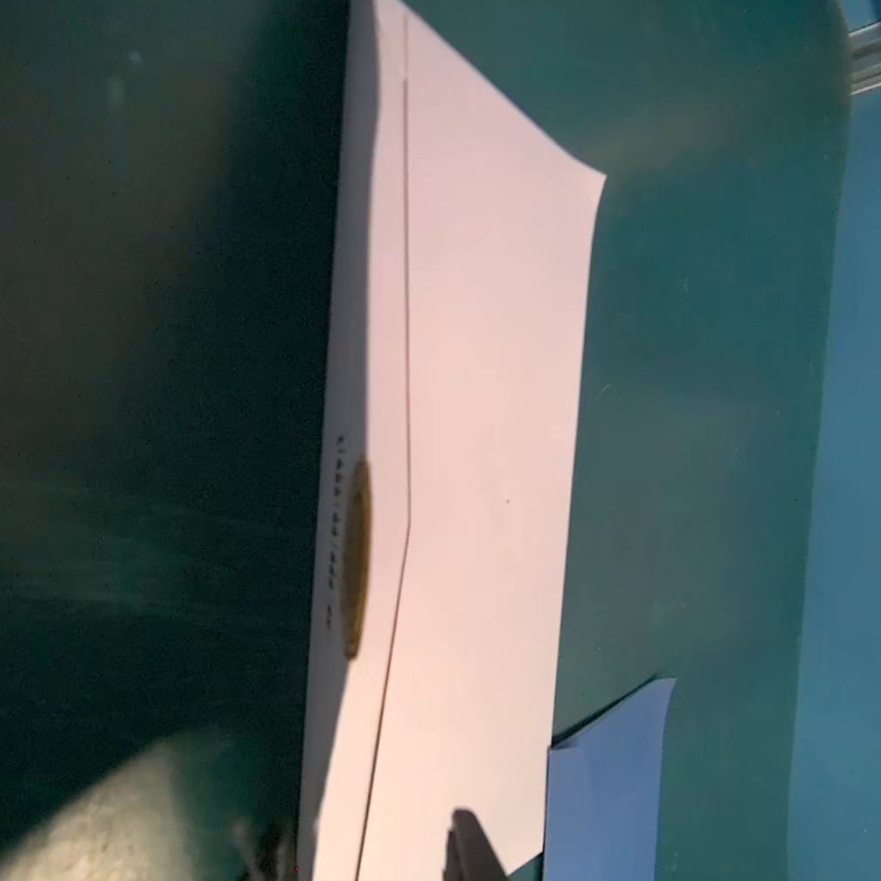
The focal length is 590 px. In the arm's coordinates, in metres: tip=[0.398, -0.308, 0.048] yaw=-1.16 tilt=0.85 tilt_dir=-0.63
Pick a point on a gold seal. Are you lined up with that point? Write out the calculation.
Gold seal: pixel (357, 549)
Spot straight below the gripper: (249, 744)
Offset right in the picture ≈ 0.024 m
Offset up in the picture ≈ 0.035 m
Picture right, in the arm's axes = (cos(yaw), sin(yaw)) = (cos(-1.16), sin(-1.16)) = (0.399, -0.917)
Picture up, in the arm's axes = (-sin(yaw), cos(yaw)) = (0.917, 0.399)
Move = offset right × picture right + offset up × picture up = 0.024 × (0.399, -0.917) + 0.035 × (0.917, 0.399) = (0.042, -0.008) m
Goal = tip + move = (0.398, -0.308) + (0.042, -0.008) = (0.440, -0.316) m
Length of the move = √(0.042² + (-0.008)²) = 0.043 m
Lined up (within 0.02 m)? 0.043 ≥ 0.02, so no
